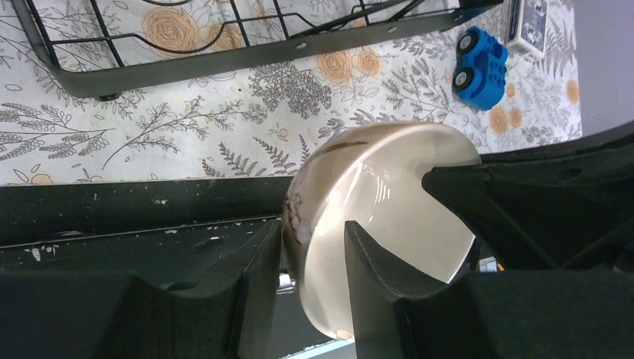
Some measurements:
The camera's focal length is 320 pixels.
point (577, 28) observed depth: 0.547m.
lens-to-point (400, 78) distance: 0.354m.
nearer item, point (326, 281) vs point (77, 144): Point (326, 281).
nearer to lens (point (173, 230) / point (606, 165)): Point (606, 165).
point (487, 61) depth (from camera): 0.370m.
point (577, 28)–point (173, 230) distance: 0.701m.
